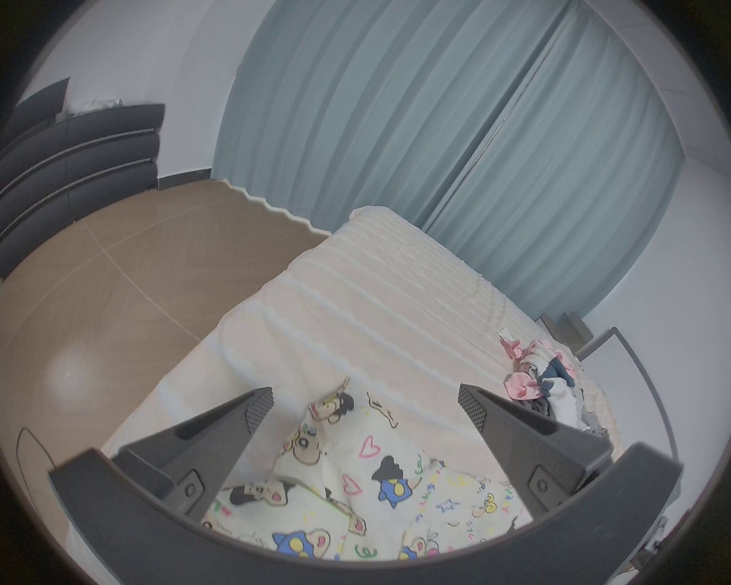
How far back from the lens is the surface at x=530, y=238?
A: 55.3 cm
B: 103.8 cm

B

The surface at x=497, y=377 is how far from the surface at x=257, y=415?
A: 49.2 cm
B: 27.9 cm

A

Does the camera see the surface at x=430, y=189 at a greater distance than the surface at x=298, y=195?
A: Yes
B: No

B

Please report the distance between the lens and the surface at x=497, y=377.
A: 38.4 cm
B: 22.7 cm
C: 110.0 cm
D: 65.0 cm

A

